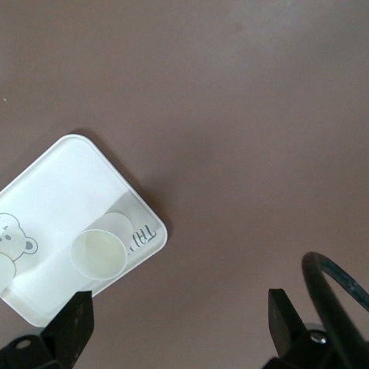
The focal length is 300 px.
Do you know how far the fingertips are from the tray at (53, 199)? Roughly is fine.

0.36 m, roughly.

